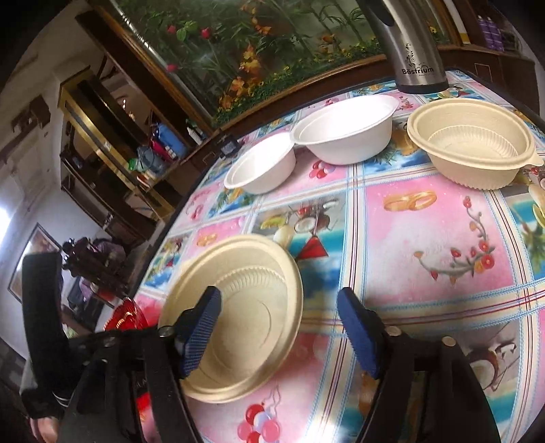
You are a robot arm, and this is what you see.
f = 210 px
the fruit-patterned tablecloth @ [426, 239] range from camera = 0.135 m
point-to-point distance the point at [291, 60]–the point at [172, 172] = 1.239 m
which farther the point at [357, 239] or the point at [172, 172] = the point at [172, 172]
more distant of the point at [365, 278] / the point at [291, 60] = the point at [291, 60]
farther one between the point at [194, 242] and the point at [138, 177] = the point at [138, 177]
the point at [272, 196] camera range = 0.296 m
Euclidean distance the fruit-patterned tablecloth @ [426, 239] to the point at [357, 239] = 0.062 m
